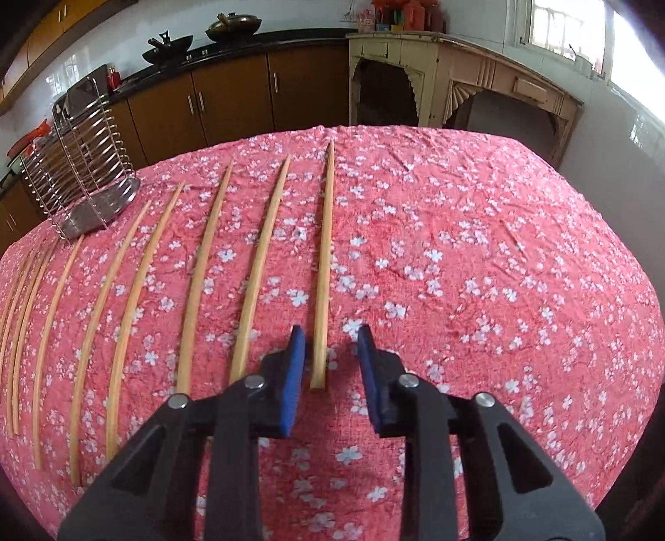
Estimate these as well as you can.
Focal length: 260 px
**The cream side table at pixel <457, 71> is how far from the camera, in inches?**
16.4

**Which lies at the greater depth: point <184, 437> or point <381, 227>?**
point <381, 227>

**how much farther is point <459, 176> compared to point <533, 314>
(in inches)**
4.1

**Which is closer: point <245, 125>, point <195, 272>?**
point <195, 272>

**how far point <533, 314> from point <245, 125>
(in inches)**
53.0

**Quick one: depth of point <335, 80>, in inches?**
39.6

